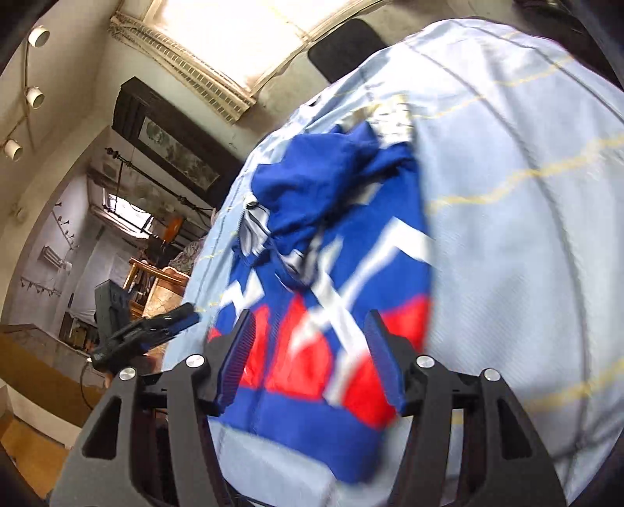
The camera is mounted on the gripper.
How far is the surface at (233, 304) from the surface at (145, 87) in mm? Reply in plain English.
I get 2014 mm.
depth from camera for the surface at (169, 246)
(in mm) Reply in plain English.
Looks like 3081 mm.
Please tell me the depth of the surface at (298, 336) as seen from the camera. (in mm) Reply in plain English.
The surface at (298, 336) sits about 206 mm away.
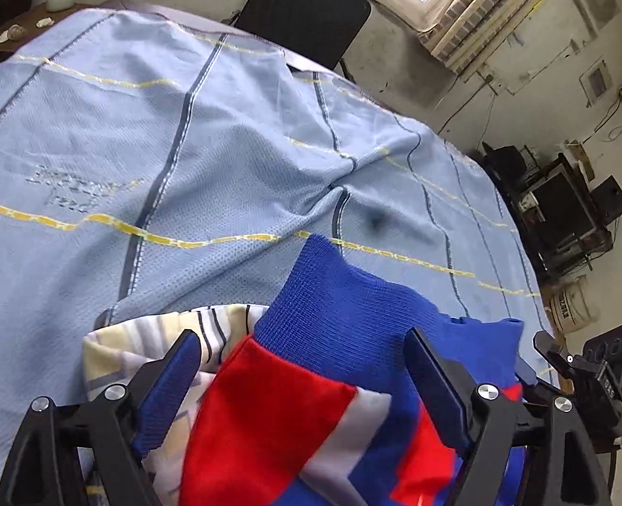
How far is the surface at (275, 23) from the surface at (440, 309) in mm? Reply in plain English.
I get 1060 mm.
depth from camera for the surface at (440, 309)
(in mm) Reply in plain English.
Looks like 272 mm.
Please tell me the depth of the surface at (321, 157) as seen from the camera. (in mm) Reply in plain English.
The surface at (321, 157) sits about 263 mm away.
